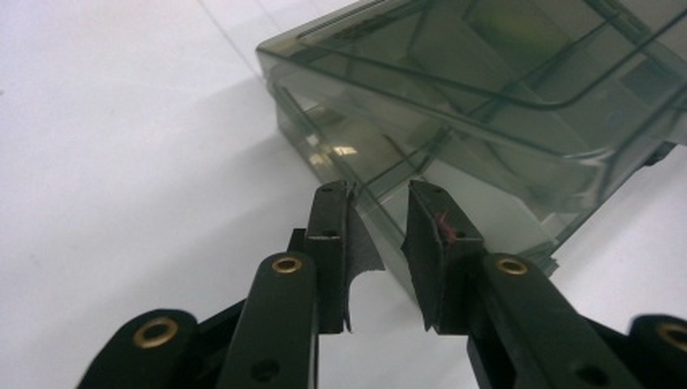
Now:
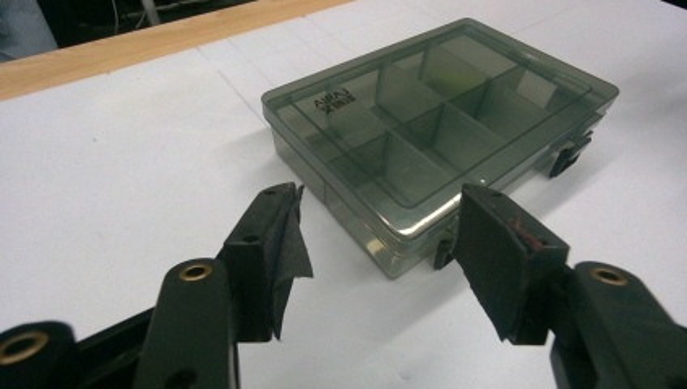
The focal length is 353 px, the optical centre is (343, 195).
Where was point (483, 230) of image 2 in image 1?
on the gripper
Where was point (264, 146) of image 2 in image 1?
[260, 117]
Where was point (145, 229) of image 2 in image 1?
[102, 243]
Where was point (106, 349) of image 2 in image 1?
on the gripper
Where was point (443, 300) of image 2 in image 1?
hidden
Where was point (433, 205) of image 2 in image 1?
hidden
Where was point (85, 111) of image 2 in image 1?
out of view
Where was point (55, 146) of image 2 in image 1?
out of view
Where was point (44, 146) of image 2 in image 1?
out of view
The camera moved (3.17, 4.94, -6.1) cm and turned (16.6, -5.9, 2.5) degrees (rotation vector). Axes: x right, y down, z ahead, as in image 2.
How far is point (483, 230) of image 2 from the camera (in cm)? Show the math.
Match in image 1: it moves with the camera, so can't triangulate
Estimated depth ≈ 8.7 cm
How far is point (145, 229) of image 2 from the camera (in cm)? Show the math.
Match in image 1: (102, 243)
Lens distortion: small
Without the rotation = (102, 243) rotated by (-16.6, 5.9, -2.5) degrees = (139, 358)
Disparity in y = 358 - 229 = 129 px
Pixels from centre = 358 - 195 = 163 px
Depth = (focal length × move down - pixels from centre × move ahead) / disparity = (353 × 4.94 - 163 × (-6.1)) / 129 = (1743.82 - (-994.3)) / 129 = 2738.12 / 129 = 21.2 cm
